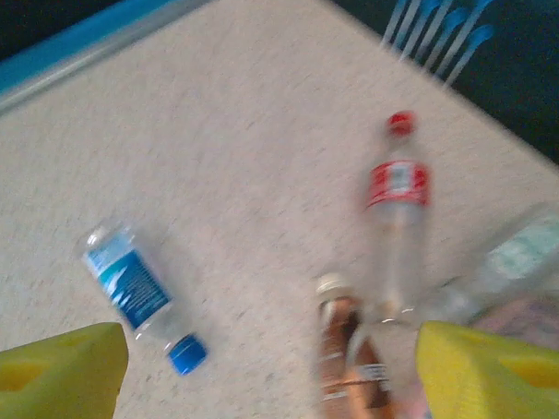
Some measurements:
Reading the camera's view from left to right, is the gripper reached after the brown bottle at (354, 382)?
no
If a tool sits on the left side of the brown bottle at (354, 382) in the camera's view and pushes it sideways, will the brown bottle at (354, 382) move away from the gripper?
yes
